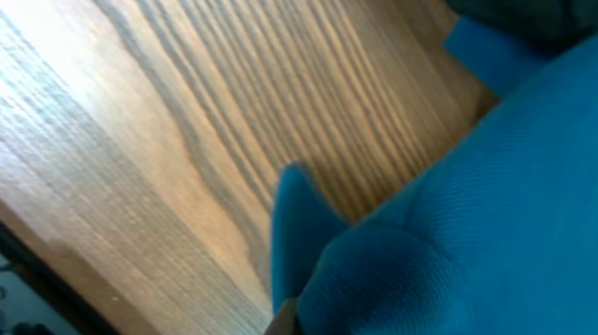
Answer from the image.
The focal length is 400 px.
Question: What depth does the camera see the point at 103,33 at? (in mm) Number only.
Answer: 215

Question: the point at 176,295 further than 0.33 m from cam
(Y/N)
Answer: N.

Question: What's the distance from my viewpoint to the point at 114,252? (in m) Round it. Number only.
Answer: 0.25

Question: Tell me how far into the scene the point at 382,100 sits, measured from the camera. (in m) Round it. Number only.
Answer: 0.24

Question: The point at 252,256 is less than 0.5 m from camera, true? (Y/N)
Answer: Y.

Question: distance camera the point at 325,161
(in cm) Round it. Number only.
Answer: 25

